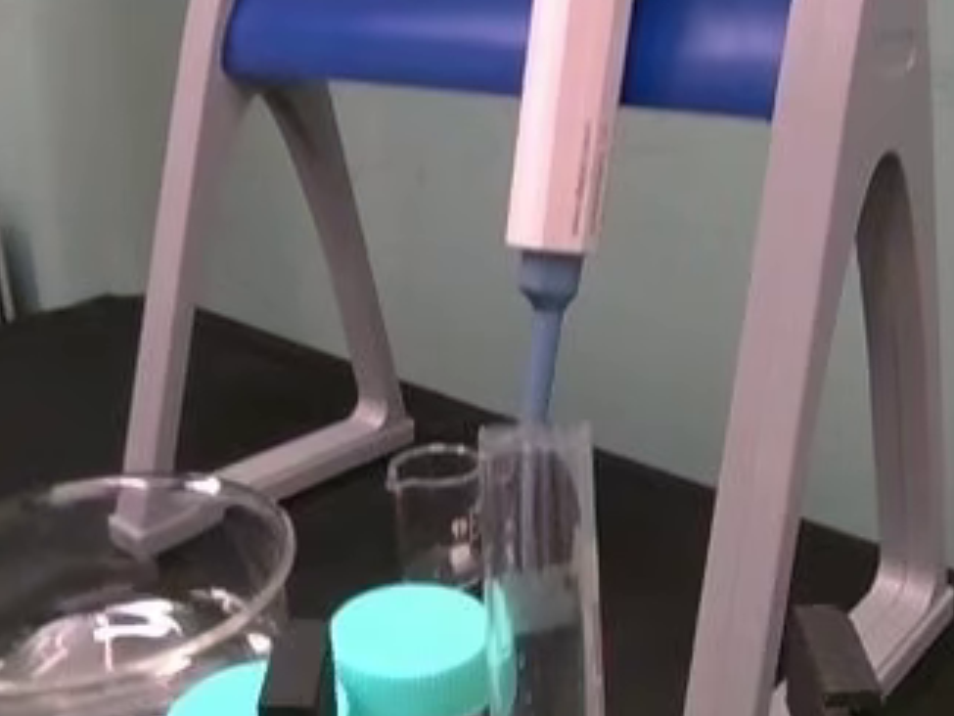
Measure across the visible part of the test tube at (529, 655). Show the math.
True size: about 1.7 cm
Opposite edges: (490, 657), (599, 652)
Apparent size = sqrt((599 - 490)^2 + (657 - 652)^2) = 109 px
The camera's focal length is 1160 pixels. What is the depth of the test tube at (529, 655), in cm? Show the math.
Depth = focal length * true size / apparent size = 1160 * 1.7 / 109 = 18.1 cm
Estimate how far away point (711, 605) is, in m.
0.323
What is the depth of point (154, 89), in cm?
134.6
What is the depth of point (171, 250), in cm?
48.8
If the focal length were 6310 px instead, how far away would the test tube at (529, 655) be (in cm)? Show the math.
Depth = focal length * true size / apparent size = 6310 * 1.7 / 109 = 98.4 cm
